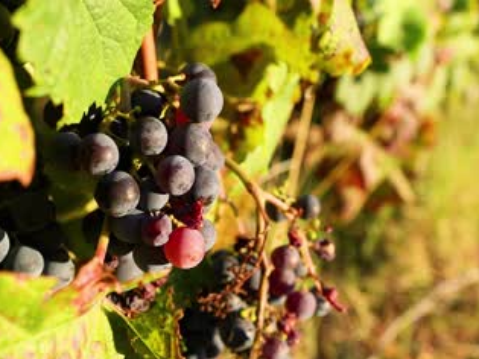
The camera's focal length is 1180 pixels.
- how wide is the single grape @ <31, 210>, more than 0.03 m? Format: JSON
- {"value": false}
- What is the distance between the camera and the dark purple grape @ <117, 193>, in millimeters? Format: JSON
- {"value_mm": 349}
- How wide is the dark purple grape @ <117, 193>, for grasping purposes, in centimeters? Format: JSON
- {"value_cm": 1.3}
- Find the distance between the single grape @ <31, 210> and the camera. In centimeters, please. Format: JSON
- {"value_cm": 37.5}
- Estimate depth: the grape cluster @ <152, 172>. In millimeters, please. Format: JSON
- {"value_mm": 363}
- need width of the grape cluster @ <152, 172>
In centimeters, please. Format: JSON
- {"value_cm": 5.2}
